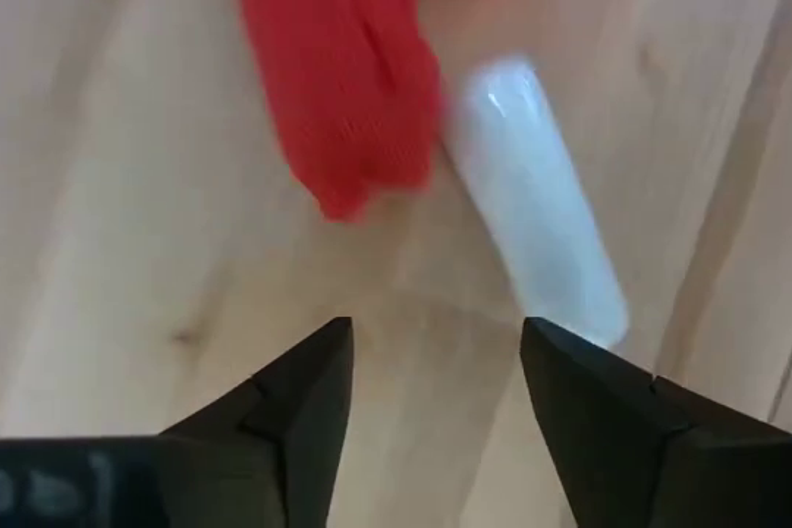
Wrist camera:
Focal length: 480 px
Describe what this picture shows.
A blurry close-up of a wooden surface with a red fabric-like item and a white rounded object on it, seen past the two black fingers of a gripper.
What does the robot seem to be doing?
Possibly reaching to pick up an object
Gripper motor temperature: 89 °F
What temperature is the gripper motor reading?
89 °F
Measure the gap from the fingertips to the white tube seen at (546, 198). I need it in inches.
2.0
